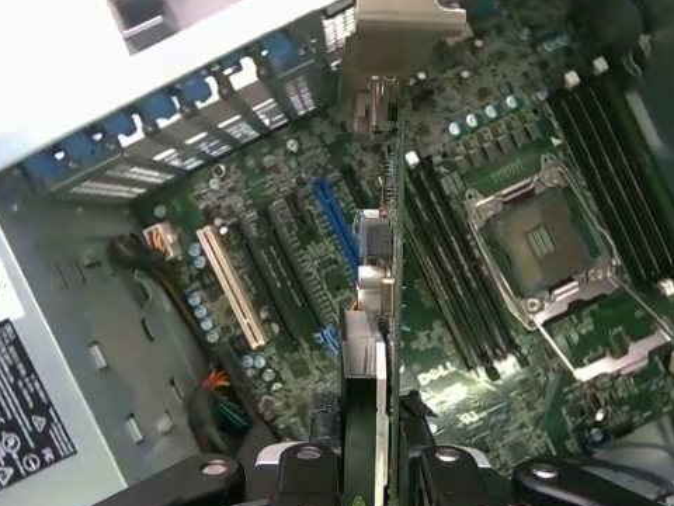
Operator: Depth estimate for the motherboard at 553,249, please. Report lengths in mm. A rough figure will do. Just the number.
Robot: 365
Operator: How far does the camera sit from the gpu at 371,345? Report lengths in mm. A rough figure will do. Just the number.
Robot: 142
Operator: Could you estimate how far the spot at 214,388 is from the camera? Report lengths in mm. A rough figure will do. Just the number.
Robot: 337
Operator: From where this photo was taken, how far away is the spot at 622,293? Report lengths in mm. A rough figure will do. Just the number.
Robot: 365
Operator: What's the range from the camera to the spot at 150,339? Report lengths in mm. A rough figure will do. Just the number.
Robot: 321
Operator: between the spot at 188,301 and the spot at 378,502 which is further from camera
Robot: spot at 188,301
Operator: camera to the spot at 174,433 distance pls
Report lengths in mm. A rough figure will do. Just the number.
Robot: 297
